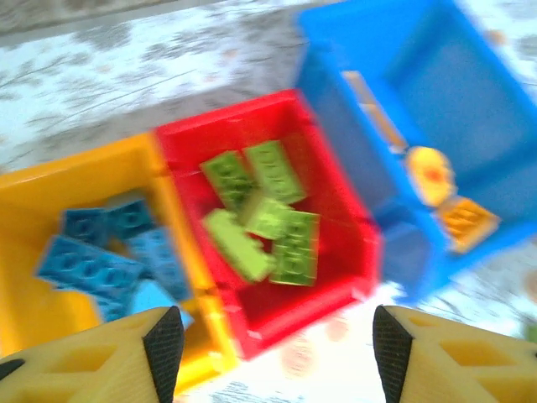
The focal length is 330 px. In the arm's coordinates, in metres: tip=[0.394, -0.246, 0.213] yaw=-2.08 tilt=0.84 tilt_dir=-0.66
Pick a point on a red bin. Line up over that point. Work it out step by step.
Red bin: pixel (285, 311)
Where the gripper would land: (244, 326)
Error right in the picture: about 0.033 m
Error up in the picture: about 0.011 m
Picture right, in the arm's axes = (cos(yaw), sin(yaw)) = (cos(-2.08), sin(-2.08)) = (-0.487, -0.873)
Picture up, in the arm's axes = (-sin(yaw), cos(yaw)) = (0.873, -0.487)
Move = error right * picture right + error up * picture up = 0.033 * (-0.487, -0.873) + 0.011 * (0.873, -0.487) = (-0.006, -0.034) m
Target = tip + move = (0.394, -0.246) + (-0.006, -0.034) = (0.388, -0.280) m
Distance to move = sqrt((-0.006)^2 + (-0.034)^2) = 0.035 m
Lined up already (within 0.02 m)? 0.035 >= 0.02, so no
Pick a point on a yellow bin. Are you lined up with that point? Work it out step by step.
Yellow bin: pixel (33, 243)
Where the gripper would land: (244, 326)
Error right in the picture: about -0.156 m
Error up in the picture: about 0.060 m
Picture right, in the arm's axes = (cos(yaw), sin(yaw)) = (cos(-2.08), sin(-2.08)) = (-0.487, -0.873)
Picture up, in the arm's axes = (-sin(yaw), cos(yaw)) = (0.873, -0.487)
Move = error right * picture right + error up * picture up = -0.156 * (-0.487, -0.873) + 0.060 * (0.873, -0.487) = (0.128, 0.107) m
Target = tip + move = (0.394, -0.246) + (0.128, 0.107) = (0.522, -0.139) m
Distance to move = sqrt(0.128^2 + 0.107^2) = 0.167 m
Lined up (within 0.02 m)? 0.167 >= 0.02, so no
